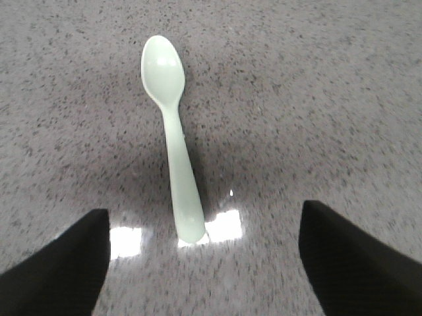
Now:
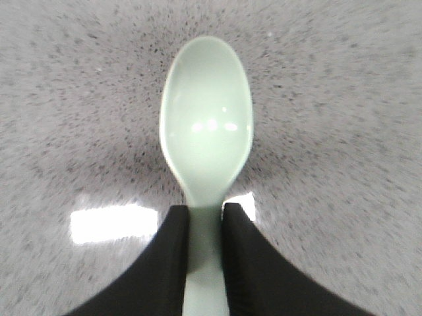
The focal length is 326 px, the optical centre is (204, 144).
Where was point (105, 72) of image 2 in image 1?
[90, 61]
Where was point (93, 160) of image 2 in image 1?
[80, 138]
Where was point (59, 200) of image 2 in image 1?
[49, 175]
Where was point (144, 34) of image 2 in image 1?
[123, 29]
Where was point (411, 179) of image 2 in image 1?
[360, 147]
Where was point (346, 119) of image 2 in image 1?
[301, 98]
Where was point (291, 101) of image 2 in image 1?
[253, 83]
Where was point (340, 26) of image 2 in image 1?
[290, 20]
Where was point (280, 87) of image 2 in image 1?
[243, 72]
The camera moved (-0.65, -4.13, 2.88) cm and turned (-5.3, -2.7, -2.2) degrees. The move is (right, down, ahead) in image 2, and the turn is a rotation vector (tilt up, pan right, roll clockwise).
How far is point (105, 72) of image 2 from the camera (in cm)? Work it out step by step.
Same point in image 1: (90, 61)
Lens distortion: small
With the camera's turn undone = (90, 61) rotated by (5.3, 2.7, 2.2) degrees = (108, 25)
Parallax in y = 25 - 72 = -47 px
Pixels from centre = 25 - 144 = -119 px
Depth = (focal length · move down - pixels from centre · move ahead) / parallax = (326 · (-4.13) - (-119) · 2.88) / (-47) = (-1346.38 - (-342.72)) / (-47) = -1003.66 / (-47) = 21.4 cm
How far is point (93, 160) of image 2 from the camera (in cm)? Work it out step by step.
Same point in image 1: (80, 138)
Lens distortion: small
With the camera's turn undone = (80, 138) rotated by (5.3, 2.7, 2.2) degrees = (97, 104)
Parallax in y = 104 - 160 = -56 px
Pixels from centre = 104 - 144 = -40 px
Depth = (focal length · move down - pixels from centre · move ahead) / parallax = (326 · (-4.13) - (-40) · 2.88) / (-56) = (-1346.38 - (-115.2)) / (-56) = -1231.18 / (-56) = 22.0 cm
